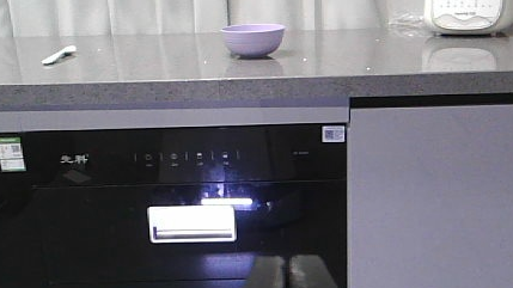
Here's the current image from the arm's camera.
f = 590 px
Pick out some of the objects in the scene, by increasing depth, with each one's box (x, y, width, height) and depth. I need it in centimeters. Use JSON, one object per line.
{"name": "purple bowl", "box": [221, 24, 64, 33], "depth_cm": 119.6}
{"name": "clear plastic bag", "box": [389, 12, 45, 25], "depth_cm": 154.8}

